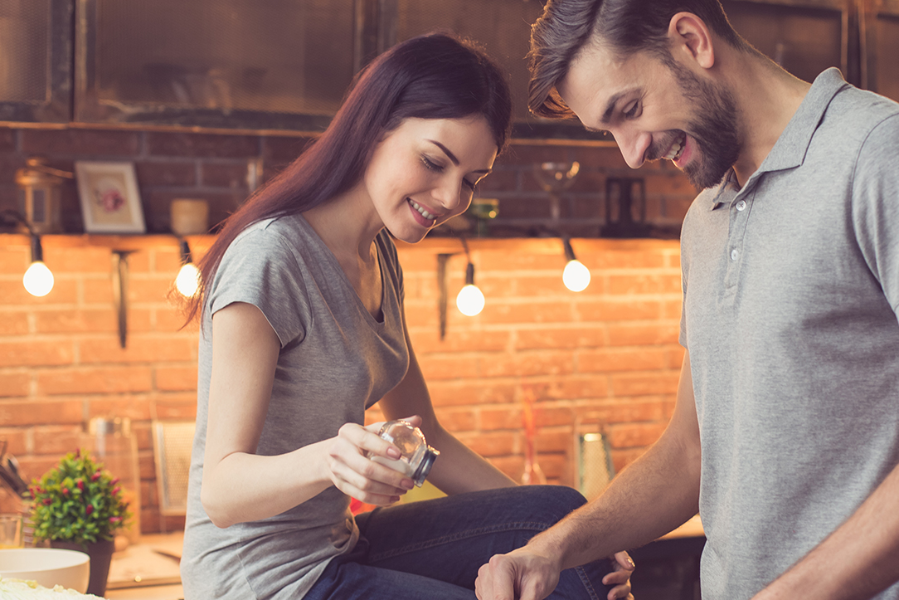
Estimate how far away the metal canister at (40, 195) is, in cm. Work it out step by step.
Edge pixels: (43, 157), (43, 234)
Actual size ≈ 18.4 cm
Size in pixels = 234 - 157 = 77 px
Focal length ≈ 1220 px
Distance = focal length × actual size / size in pixels = 1220 × 18.4 / 77 = 291.5 cm
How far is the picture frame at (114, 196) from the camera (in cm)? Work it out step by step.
Edge pixels: (109, 162), (109, 232)
Actual size ≈ 17.7 cm
Size in pixels = 232 - 162 = 70 px
Distance = focal length × actual size / size in pixels = 1220 × 17.7 / 70 = 308.5 cm
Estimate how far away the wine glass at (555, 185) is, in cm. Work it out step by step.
Edge pixels: (555, 162), (555, 220)
Actual size ≈ 16.1 cm
Size in pixels = 220 - 162 = 58 px
Distance = focal length × actual size / size in pixels = 1220 × 16.1 / 58 = 338.7 cm
